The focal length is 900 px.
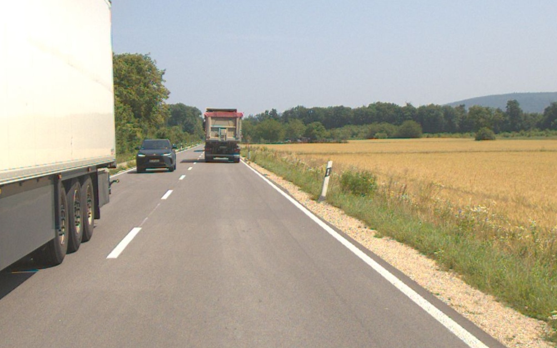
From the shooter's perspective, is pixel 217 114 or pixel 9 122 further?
pixel 217 114

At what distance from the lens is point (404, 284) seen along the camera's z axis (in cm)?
981

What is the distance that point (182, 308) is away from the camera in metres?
8.29

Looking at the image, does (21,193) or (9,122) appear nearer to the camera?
(9,122)

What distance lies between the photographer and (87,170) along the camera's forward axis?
13.0 metres

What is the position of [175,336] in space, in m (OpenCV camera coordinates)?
(-0.82, 1.22, 7.13)

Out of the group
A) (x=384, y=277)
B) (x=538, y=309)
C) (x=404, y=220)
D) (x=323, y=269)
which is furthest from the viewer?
(x=404, y=220)

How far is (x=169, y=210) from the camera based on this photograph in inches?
769

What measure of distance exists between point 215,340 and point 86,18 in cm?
749

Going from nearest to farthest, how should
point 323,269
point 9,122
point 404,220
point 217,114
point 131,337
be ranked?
point 131,337 < point 9,122 < point 323,269 < point 404,220 < point 217,114

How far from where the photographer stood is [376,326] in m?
7.70

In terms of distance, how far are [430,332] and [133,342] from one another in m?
2.43

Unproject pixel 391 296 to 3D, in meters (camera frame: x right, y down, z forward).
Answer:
(1.13, 1.17, 9.13)

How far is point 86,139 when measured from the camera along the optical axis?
1276 cm

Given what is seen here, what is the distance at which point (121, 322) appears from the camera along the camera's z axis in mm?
7635

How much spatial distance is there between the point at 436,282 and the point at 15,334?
5051 millimetres

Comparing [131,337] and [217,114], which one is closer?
[131,337]

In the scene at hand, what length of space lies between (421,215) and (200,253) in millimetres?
7144

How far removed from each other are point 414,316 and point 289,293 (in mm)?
1497

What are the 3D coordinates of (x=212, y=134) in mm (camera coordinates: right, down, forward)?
(-4497, -2612, 61373)

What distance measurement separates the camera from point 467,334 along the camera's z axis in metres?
7.40

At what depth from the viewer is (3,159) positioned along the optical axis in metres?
7.56

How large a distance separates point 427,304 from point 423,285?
127 centimetres
